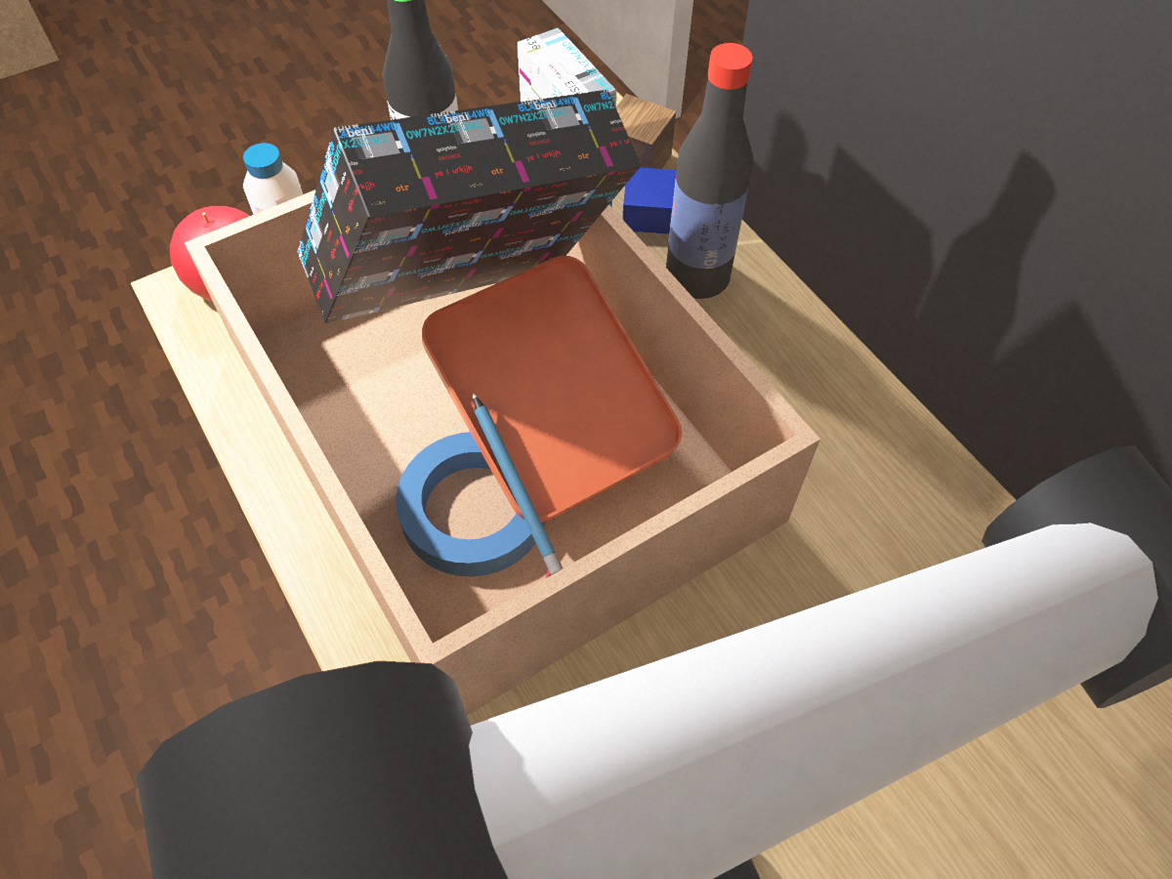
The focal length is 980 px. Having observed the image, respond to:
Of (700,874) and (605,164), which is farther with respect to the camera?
(605,164)

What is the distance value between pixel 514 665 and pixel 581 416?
194 millimetres

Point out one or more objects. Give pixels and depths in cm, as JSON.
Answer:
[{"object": "box", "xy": [458, 198], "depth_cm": 59.0}, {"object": "bottle", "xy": [712, 180], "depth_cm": 76.5}]

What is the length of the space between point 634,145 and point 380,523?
435 mm

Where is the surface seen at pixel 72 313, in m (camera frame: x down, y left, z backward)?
(-0.265, 1.073, -2.041)

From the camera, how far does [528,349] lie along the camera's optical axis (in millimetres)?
749

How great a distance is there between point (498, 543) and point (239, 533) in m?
1.20

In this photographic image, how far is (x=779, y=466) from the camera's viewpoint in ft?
2.15

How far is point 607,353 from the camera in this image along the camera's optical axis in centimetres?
75.7

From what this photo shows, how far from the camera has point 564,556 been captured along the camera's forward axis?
740 millimetres

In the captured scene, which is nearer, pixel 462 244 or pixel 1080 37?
pixel 462 244

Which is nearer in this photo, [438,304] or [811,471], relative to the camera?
[811,471]

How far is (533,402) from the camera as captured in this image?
737mm

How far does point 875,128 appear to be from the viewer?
98.9cm

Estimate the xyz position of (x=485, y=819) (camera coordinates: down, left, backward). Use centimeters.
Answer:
(11.7, 3.1, -30.0)

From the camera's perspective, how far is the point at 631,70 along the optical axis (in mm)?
2388

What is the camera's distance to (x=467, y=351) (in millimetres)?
741

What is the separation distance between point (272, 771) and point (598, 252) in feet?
1.96
